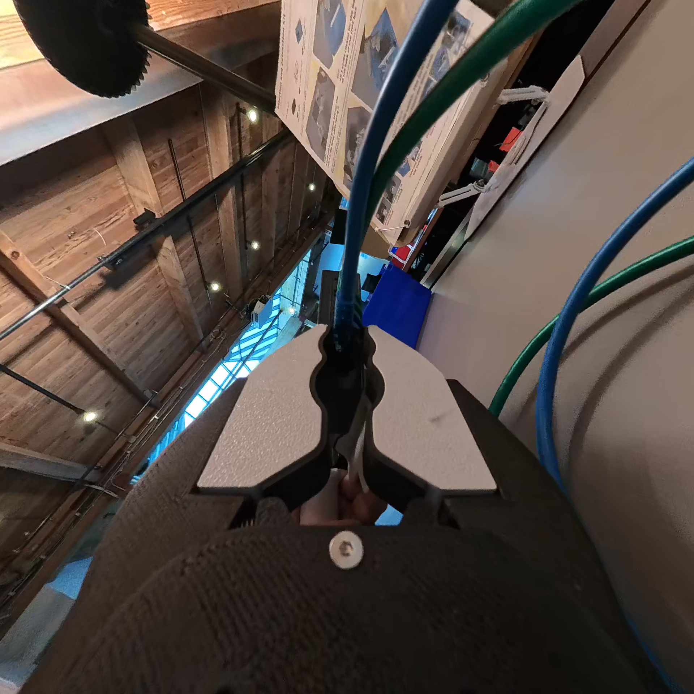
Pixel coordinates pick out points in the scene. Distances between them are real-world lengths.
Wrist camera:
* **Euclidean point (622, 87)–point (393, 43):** 278 millimeters
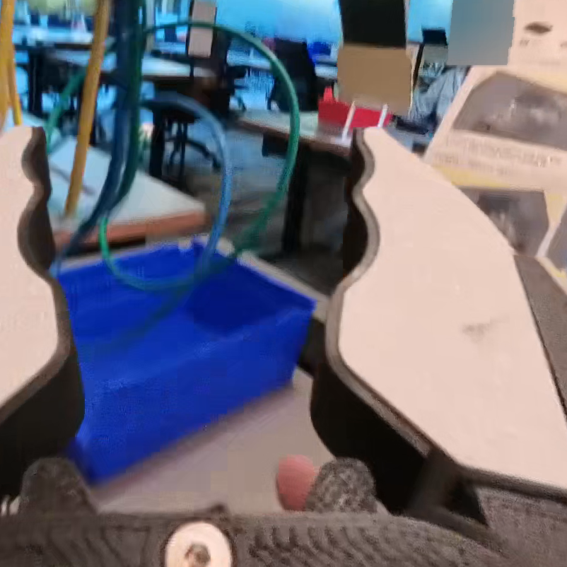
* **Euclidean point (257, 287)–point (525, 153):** 329 millimeters
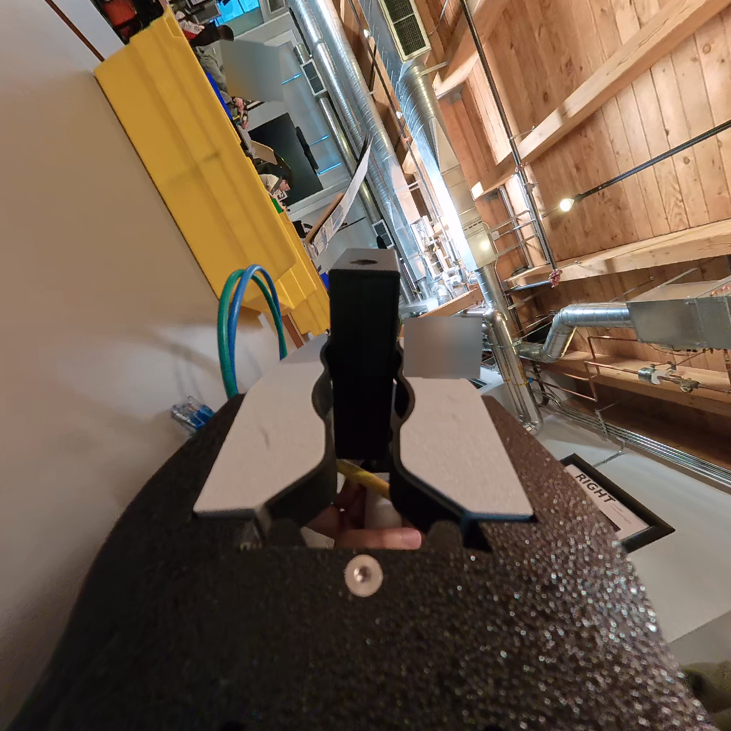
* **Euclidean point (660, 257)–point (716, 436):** 1890 millimeters
